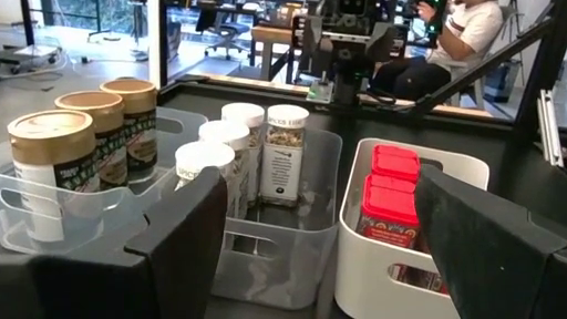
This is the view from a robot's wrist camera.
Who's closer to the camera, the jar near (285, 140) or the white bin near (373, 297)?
white bin
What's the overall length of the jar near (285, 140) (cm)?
11.3
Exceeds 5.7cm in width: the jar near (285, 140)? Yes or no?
no
